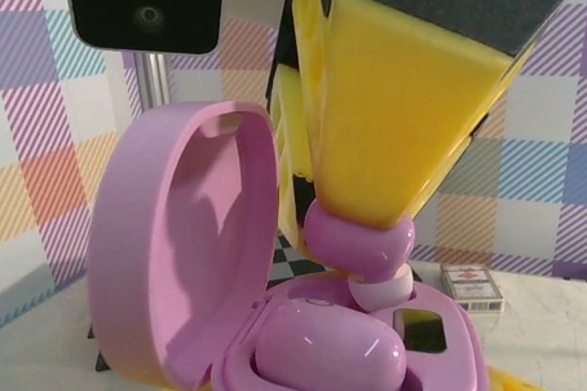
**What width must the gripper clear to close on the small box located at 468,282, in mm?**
Probably around 62 millimetres.

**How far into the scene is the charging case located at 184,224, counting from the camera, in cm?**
About 7.8 centimetres.

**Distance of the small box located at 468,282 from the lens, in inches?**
Estimated at 24.6 inches.

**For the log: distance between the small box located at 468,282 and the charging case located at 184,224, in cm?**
Just about 58.1 centimetres.

